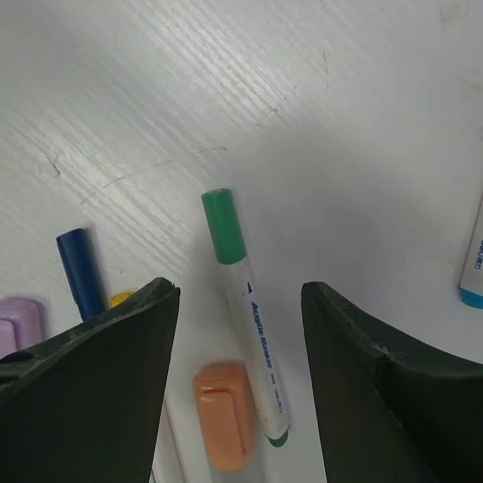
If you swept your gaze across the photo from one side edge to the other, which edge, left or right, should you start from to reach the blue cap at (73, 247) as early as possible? left
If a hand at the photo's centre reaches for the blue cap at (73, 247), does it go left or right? left
